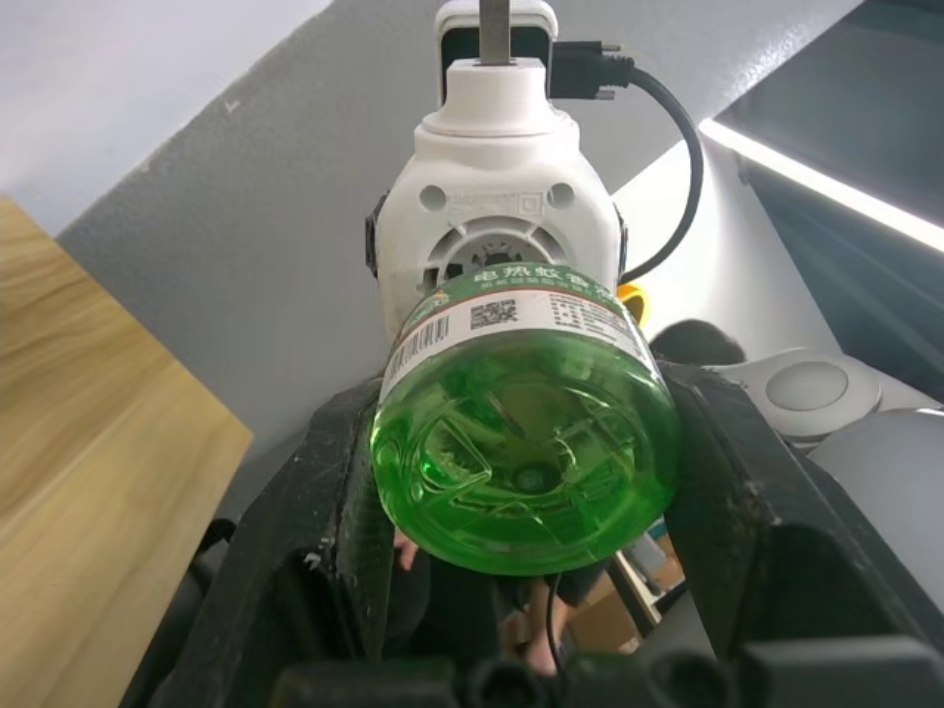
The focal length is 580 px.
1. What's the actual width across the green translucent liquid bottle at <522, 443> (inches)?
1.6 in.
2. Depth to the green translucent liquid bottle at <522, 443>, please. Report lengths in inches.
3.3 in.
